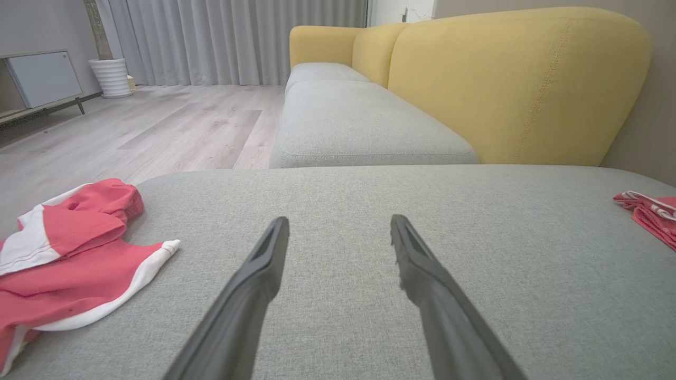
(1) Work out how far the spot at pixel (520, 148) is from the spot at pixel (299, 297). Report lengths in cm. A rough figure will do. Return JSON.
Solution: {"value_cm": 68}
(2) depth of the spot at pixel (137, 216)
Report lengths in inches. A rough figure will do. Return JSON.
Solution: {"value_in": 13}
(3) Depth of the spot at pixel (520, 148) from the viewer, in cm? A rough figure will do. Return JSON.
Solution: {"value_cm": 64}
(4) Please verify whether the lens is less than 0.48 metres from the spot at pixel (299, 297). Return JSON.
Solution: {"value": true}
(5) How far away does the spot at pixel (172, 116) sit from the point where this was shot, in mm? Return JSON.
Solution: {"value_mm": 2058}
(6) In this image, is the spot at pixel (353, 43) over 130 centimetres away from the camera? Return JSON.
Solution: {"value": true}
